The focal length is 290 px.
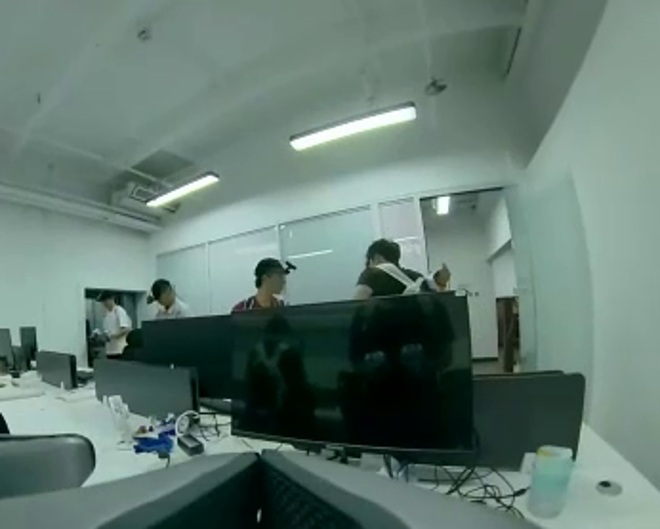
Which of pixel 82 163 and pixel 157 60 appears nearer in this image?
pixel 157 60

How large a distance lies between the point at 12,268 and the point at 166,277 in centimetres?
222.5

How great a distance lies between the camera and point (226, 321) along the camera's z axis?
109.3 centimetres

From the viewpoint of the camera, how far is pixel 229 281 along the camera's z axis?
141.85 inches

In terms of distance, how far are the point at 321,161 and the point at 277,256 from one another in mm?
1216

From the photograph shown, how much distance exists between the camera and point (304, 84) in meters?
2.848

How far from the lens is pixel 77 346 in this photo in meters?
2.939

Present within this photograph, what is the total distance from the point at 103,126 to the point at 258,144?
74.29 inches

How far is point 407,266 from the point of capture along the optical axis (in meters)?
2.917

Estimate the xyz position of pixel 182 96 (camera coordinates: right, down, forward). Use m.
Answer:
(-1.429, -1.804, 2.599)

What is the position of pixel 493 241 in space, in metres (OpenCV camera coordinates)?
(1.638, -0.262, 2.852)

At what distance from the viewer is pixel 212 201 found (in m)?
3.817

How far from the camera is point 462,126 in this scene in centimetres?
285.0

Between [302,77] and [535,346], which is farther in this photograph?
[302,77]

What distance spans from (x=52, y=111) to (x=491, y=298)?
486.7 centimetres

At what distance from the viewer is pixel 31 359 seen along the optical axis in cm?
189.9

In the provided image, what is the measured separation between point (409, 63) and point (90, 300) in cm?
499.1

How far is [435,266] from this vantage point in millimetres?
2990

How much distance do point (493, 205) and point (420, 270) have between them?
100.6 centimetres

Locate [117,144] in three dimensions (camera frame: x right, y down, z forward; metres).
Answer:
(-2.537, -1.621, 2.935)

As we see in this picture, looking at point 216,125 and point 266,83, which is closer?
point 266,83

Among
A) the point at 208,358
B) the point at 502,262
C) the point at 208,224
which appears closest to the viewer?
the point at 208,358

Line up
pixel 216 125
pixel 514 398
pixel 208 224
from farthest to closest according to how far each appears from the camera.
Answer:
1. pixel 208 224
2. pixel 216 125
3. pixel 514 398
